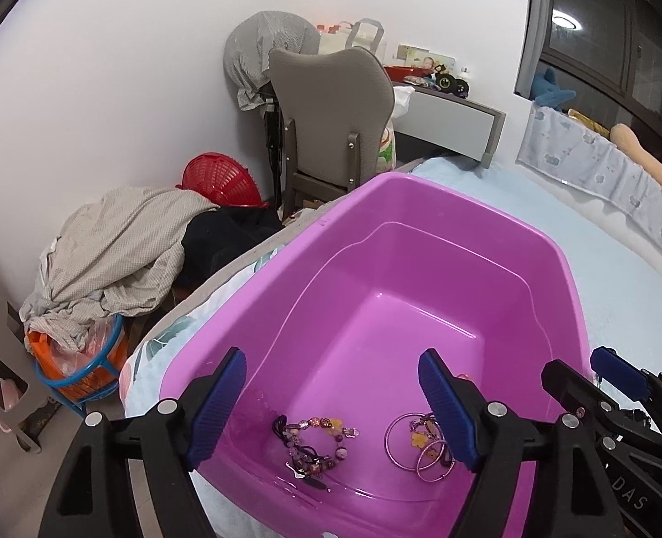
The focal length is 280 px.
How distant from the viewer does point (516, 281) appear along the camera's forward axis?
31.0 centimetres

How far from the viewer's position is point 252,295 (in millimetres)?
163

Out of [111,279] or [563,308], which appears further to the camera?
[111,279]

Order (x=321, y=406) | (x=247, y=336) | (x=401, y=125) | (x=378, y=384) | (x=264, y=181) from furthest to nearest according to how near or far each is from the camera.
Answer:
(x=264, y=181) → (x=401, y=125) → (x=378, y=384) → (x=321, y=406) → (x=247, y=336)

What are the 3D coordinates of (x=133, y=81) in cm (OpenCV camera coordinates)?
(-70.2, -67.6, 63.0)

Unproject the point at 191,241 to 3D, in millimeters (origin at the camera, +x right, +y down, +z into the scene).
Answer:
(-352, -73, 642)

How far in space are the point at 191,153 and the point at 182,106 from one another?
214mm

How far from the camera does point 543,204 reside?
0.837m

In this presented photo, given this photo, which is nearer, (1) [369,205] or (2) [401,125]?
(1) [369,205]

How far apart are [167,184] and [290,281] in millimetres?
1079

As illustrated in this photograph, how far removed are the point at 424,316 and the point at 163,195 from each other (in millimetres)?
823

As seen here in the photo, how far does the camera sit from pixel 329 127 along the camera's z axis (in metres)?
0.805

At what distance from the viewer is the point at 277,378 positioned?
0.228 m

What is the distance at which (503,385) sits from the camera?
252mm

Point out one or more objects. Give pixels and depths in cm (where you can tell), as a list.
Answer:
- beaded bracelet [319, 443]
- purple basin [423, 193]: 32.8 cm

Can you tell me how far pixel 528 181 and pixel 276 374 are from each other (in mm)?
1306

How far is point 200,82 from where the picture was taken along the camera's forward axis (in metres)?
0.857

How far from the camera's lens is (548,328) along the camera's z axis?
217mm
